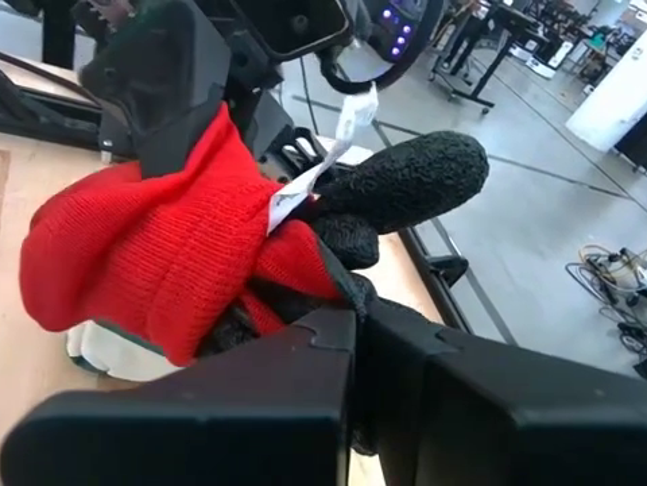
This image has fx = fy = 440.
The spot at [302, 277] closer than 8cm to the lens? no
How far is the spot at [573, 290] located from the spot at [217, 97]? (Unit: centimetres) 328.5
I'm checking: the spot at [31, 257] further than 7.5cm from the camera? yes
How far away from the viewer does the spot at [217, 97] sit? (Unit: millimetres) 156
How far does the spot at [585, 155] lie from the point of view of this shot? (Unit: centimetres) 534.7
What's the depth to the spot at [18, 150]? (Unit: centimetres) 46.1
